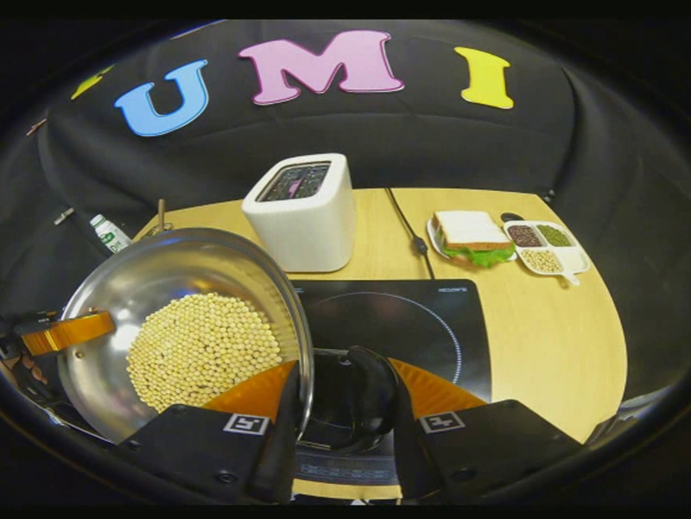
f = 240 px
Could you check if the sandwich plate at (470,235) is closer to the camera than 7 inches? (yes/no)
No
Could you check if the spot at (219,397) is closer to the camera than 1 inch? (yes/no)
No
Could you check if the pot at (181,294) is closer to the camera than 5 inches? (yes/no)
No
